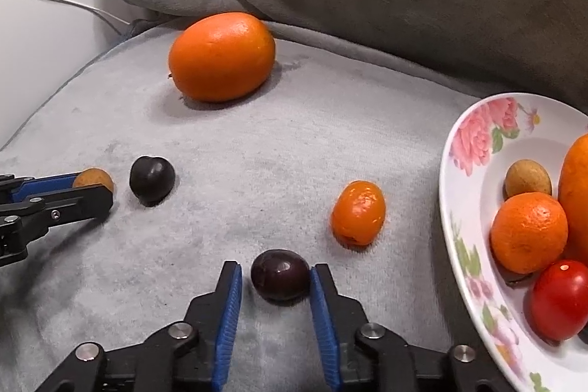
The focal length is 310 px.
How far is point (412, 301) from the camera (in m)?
0.112
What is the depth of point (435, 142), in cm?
15.9
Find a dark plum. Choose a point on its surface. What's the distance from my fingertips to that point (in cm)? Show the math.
Where the fingertips would meet: pixel (274, 278), depth ~ 12.9 cm
Dark plum: pixel (279, 272), depth ~ 11.5 cm
Forward = object depth - fingertip depth = 11.5 - 12.9 = -1.4 cm
Right of the fingertips ~ 0.2 cm
Down from the fingertips ~ -0.7 cm
Straight-line distance = sqrt(forward**2 + right**2 + down**2) = sqrt((-1.4)**2 + 0.2**2 + (-0.7)**2) = 1.6 cm
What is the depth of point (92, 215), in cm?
15.6
